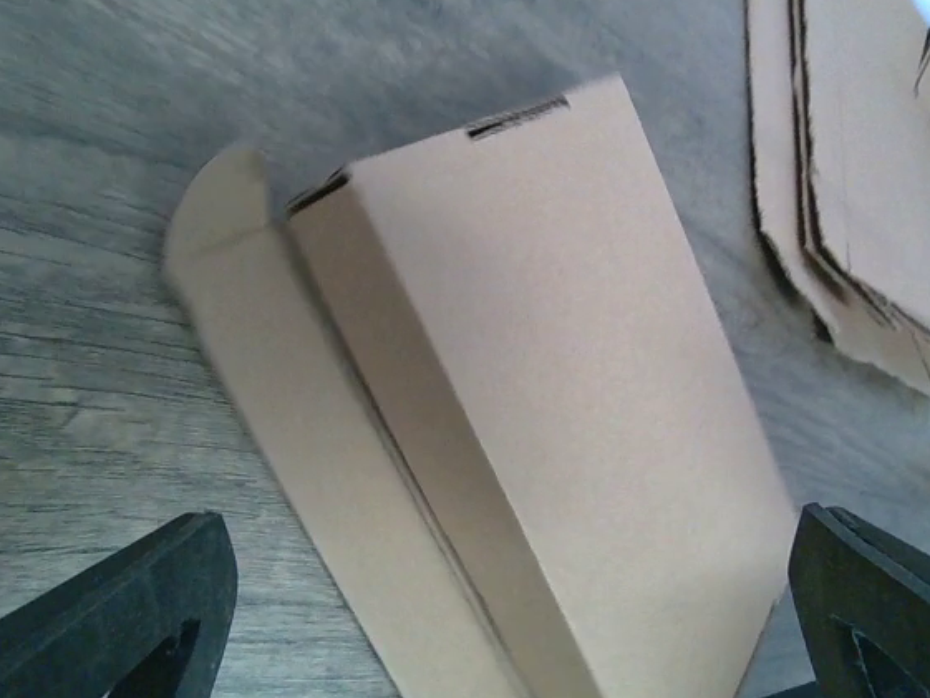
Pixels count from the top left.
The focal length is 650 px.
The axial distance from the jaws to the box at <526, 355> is 0.08 m.
